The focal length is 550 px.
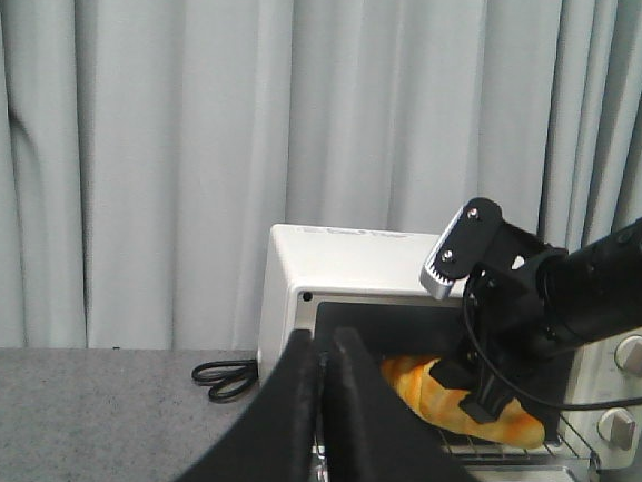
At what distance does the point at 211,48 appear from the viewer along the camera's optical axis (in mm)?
666

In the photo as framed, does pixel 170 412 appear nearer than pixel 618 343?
No

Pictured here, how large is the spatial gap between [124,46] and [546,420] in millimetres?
602

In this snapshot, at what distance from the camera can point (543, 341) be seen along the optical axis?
35.6 cm

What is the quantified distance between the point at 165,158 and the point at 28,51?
190 millimetres

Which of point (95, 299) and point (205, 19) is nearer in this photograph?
point (205, 19)

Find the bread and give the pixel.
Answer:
(457,396)

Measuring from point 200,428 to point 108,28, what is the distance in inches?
17.88

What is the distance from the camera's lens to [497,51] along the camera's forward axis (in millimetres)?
738

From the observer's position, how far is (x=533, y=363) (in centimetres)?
37.1

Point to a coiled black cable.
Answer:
(226,377)

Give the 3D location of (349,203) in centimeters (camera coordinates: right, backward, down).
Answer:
(3.9, -74.3, -5.2)

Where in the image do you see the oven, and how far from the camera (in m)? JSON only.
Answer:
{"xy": [346, 269], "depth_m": 0.485}

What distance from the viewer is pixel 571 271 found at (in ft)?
1.100

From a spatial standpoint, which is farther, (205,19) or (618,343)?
(205,19)

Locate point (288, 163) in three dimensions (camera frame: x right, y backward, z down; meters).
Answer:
(-0.043, -0.728, -0.104)

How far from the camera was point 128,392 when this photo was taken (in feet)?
2.072

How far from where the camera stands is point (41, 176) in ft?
2.160

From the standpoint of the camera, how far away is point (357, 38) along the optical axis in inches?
26.74

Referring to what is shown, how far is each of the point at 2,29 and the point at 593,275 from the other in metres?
0.660
